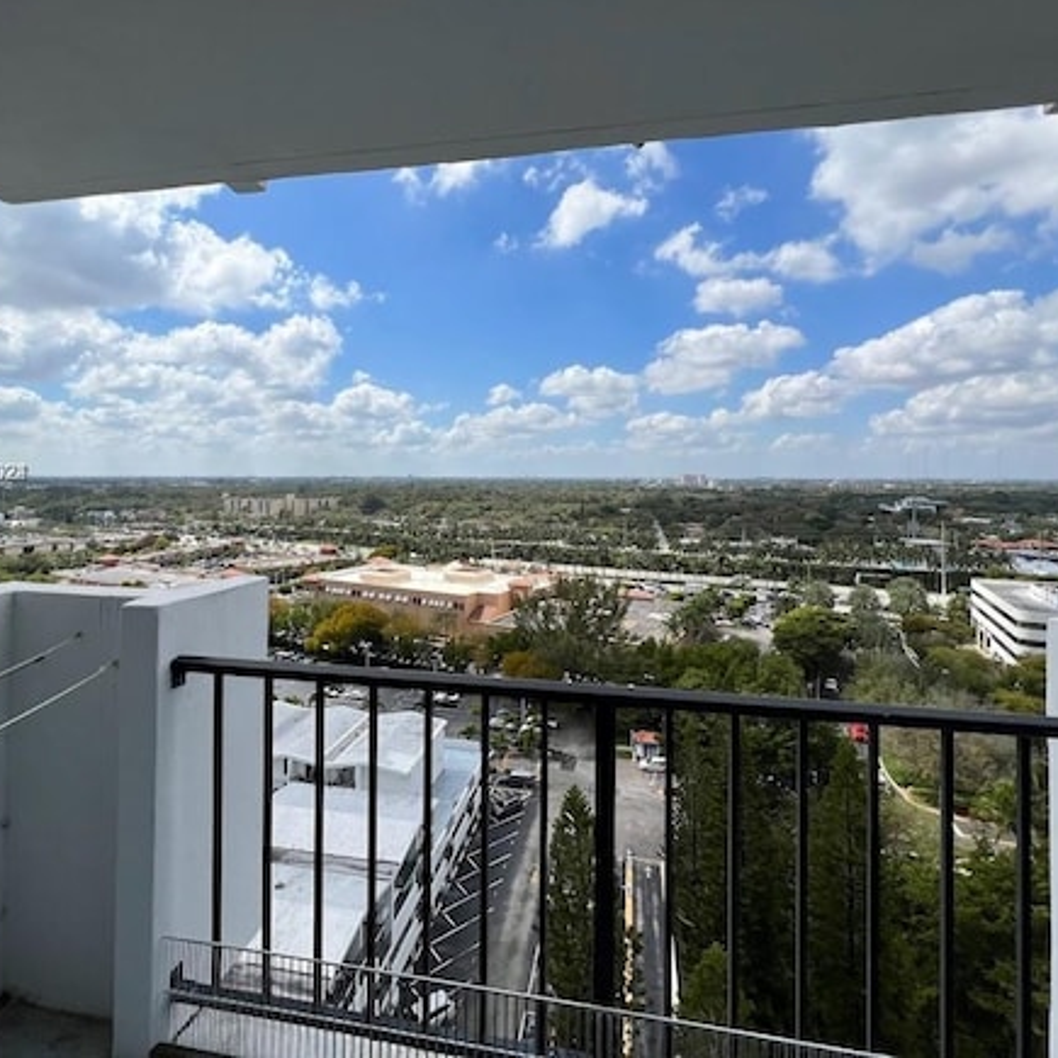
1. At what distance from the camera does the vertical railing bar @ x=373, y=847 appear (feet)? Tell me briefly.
Looks like 5.9 feet.
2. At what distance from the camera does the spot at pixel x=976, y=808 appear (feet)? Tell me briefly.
Looks like 5.6 feet.
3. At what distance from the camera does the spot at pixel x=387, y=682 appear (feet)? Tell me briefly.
Looks like 5.9 feet.
